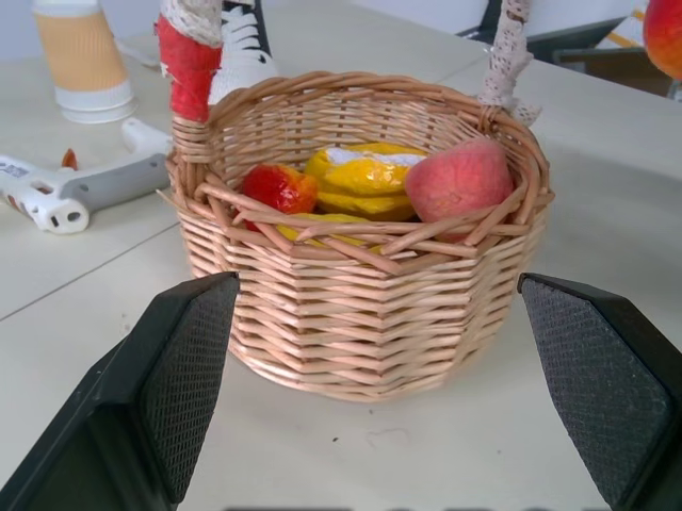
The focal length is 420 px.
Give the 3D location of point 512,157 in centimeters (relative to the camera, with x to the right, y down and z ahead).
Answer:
(9.8, -5.9, 24.1)

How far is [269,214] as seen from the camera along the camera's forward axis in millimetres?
163

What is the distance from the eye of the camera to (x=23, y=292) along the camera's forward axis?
0.831ft

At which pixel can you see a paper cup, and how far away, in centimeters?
(82, 59), 38.9 centimeters

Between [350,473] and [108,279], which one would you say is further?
[108,279]

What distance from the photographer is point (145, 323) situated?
2.83 inches

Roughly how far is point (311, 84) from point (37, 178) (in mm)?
212

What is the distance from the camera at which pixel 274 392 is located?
8.53 inches

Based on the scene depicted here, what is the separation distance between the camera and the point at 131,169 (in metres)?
0.33

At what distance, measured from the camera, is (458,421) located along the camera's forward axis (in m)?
0.21

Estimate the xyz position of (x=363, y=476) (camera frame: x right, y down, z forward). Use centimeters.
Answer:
(1.0, 10.0, 19.1)

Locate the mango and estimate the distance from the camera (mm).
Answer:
(361, 182), 278 mm

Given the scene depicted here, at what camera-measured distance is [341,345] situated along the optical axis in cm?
19.1

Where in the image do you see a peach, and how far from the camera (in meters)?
(461, 180), 0.228 meters

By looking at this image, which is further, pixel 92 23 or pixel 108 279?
pixel 92 23

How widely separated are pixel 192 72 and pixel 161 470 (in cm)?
14.1

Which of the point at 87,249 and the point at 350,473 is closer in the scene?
the point at 350,473

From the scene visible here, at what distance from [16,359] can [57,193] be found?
0.13 metres

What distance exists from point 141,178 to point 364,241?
0.804 feet

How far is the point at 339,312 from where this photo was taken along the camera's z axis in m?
0.18
